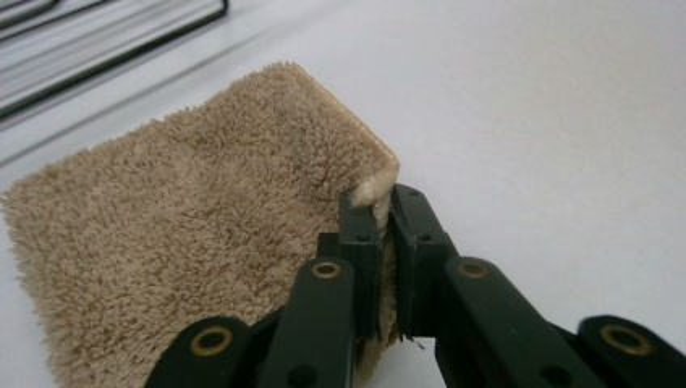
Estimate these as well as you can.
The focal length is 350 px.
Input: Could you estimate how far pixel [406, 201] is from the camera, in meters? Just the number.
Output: 0.094
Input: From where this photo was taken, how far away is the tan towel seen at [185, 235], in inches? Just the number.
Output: 5.0
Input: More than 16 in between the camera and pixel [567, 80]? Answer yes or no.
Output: no
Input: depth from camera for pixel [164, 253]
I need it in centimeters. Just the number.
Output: 12.1
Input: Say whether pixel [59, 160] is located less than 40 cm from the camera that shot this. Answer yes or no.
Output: yes
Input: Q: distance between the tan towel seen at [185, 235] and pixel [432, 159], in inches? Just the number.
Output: 4.4
